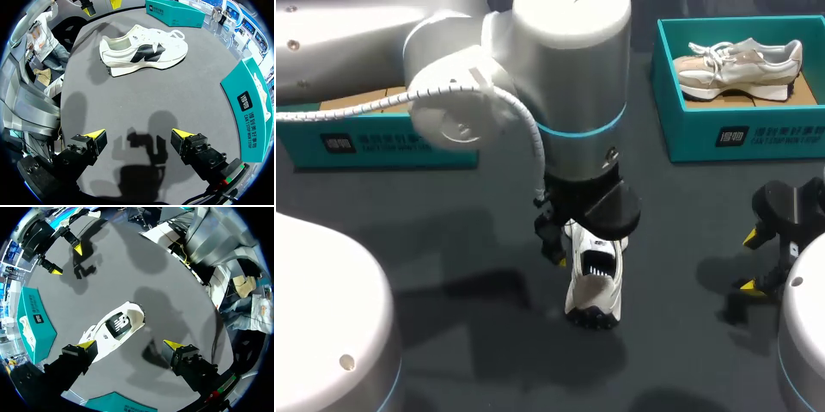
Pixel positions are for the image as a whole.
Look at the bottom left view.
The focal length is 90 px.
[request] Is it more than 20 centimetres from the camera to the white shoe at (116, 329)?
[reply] Yes
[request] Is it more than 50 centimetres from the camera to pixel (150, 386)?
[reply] No
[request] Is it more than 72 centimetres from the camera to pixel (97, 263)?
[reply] No
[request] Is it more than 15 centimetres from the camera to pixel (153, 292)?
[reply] Yes
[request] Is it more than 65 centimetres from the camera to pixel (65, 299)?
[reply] No
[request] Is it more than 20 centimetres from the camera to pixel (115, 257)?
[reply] Yes
